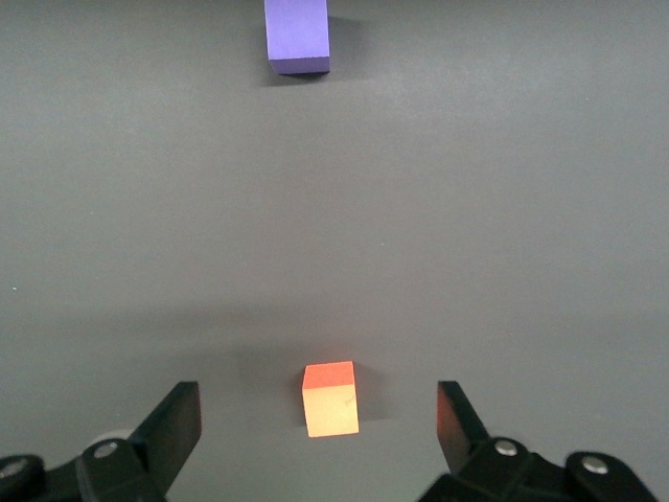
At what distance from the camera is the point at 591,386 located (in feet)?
1.738

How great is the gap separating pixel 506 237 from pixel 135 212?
17.81 inches

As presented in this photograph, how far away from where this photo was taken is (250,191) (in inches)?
19.01

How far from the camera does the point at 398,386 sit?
1.735 ft

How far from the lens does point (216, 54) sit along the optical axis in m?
0.455

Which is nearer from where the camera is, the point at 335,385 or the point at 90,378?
the point at 335,385

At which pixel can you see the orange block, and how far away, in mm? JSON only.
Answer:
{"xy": [331, 400], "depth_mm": 469}

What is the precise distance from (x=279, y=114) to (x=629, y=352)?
0.536m

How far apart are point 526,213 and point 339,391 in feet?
1.012

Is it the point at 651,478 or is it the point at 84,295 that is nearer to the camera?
the point at 84,295

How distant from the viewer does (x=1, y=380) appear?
1.723 ft

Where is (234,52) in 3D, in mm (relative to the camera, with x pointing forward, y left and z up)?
(455, 116, 226)

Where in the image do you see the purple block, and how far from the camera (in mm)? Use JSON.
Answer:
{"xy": [298, 36], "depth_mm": 398}

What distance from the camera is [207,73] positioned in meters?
0.459

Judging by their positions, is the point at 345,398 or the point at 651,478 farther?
the point at 651,478

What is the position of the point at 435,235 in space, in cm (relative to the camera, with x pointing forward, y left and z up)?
(49.3, -11.9, 2.0)

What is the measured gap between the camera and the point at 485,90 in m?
0.463

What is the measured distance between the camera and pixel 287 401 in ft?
1.745

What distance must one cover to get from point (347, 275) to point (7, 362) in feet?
1.496
